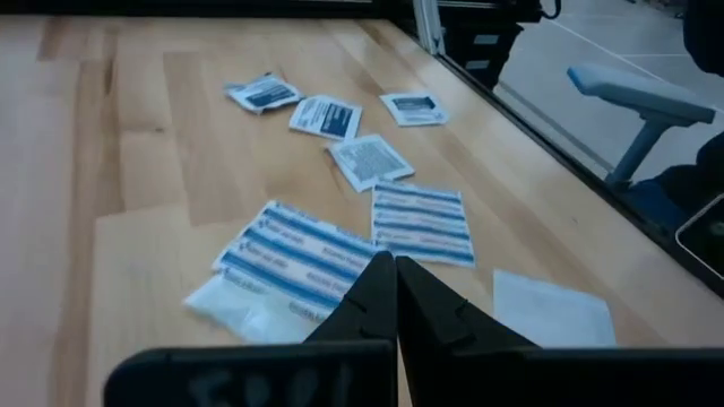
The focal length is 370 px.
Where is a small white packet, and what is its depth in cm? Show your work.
Pixel: (325, 117)
Opposite edges: (296, 109), (358, 125)
Apparent span = √((358 - 296)² + (125 - 109)²) = 64 px
True span ≈ 4.9 cm
Distance = focal length · true span / apparent span = 370 · 4.9 / 64 = 28.3 cm
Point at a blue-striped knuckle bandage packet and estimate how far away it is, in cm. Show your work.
Pixel: (421, 230)
Opposite edges: (373, 216), (468, 229)
Apparent span = √((468 - 373)² + (229 - 216)²) = 96 px
True span ≈ 5.9 cm
Distance = focal length · true span / apparent span = 370 · 5.9 / 96 = 22.7 cm
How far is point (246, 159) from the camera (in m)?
0.237
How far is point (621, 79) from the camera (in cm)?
60.7
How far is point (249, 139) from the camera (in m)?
0.252
